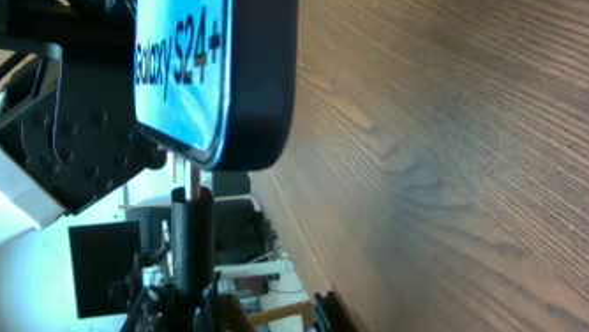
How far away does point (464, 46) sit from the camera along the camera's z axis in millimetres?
342

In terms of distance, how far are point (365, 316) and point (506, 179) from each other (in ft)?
0.797

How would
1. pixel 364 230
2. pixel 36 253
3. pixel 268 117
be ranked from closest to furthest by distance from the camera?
1. pixel 268 117
2. pixel 364 230
3. pixel 36 253

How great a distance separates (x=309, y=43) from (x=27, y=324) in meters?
3.137

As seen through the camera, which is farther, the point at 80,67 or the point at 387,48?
the point at 387,48

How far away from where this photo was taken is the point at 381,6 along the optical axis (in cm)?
43.2

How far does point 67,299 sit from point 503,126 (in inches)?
127.70

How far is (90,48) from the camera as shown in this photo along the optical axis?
0.745 ft

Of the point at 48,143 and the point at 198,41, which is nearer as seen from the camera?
the point at 198,41

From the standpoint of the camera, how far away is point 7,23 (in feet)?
0.712

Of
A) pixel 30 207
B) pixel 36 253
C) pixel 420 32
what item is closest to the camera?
pixel 30 207

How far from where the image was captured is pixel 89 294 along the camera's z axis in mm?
2722

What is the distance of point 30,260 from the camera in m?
3.043

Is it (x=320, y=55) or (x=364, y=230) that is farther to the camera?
(x=320, y=55)

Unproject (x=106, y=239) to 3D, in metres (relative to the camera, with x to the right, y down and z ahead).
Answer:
(-0.931, 0.363, 2.779)

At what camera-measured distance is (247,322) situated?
8.2cm

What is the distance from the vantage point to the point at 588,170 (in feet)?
0.886

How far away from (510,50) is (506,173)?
0.211 feet

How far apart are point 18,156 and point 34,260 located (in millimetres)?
3134

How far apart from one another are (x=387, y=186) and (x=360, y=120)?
0.210ft

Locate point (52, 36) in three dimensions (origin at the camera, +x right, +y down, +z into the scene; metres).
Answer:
(-0.101, -0.054, 0.224)

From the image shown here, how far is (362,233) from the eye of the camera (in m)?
0.510

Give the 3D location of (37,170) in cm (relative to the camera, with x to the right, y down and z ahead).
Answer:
(-11.7, 0.2, 25.0)
